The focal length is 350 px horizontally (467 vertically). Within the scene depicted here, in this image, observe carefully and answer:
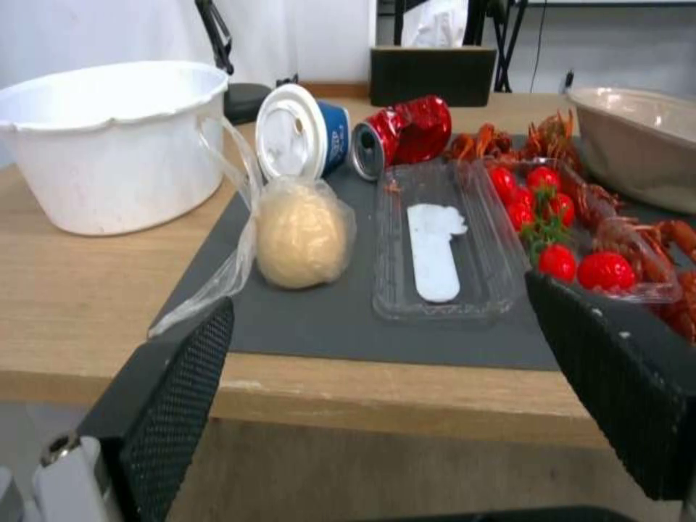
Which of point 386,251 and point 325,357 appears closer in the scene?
point 325,357

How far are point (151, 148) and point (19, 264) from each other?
0.476 ft

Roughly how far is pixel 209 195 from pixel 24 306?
18.3 cm

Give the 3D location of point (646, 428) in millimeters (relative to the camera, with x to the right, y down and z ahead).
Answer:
(63, 25, 74)

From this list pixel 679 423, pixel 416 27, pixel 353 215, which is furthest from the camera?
pixel 416 27

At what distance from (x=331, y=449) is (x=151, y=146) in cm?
89.8

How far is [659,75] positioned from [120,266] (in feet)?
11.30

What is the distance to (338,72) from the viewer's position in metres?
0.74

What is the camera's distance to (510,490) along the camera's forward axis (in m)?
0.99

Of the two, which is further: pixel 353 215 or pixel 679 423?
pixel 353 215

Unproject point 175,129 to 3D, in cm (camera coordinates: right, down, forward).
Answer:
(-16.2, -9.7, 33.6)

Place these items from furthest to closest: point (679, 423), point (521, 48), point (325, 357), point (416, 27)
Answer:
point (521, 48), point (416, 27), point (325, 357), point (679, 423)

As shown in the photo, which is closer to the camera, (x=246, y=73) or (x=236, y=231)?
(x=236, y=231)

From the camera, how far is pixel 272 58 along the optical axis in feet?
2.51

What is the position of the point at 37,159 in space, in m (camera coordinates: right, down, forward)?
(-0.271, -0.071, 0.309)

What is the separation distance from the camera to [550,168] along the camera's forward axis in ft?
1.29

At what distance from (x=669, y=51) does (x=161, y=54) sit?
3227mm

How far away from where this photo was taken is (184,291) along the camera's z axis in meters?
0.30

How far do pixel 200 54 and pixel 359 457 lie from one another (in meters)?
0.89

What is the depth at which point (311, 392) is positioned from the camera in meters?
0.22

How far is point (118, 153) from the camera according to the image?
0.32 m

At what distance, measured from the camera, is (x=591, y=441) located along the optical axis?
0.21 m

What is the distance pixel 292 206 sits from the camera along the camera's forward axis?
28.1 centimetres
